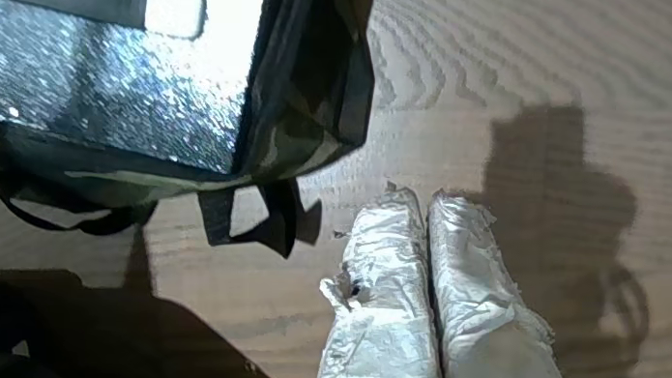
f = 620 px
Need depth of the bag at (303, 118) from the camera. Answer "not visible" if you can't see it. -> Approximately 40.1 cm.
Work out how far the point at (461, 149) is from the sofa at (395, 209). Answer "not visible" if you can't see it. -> not visible
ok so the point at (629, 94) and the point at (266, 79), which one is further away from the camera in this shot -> The point at (629, 94) is more distant.
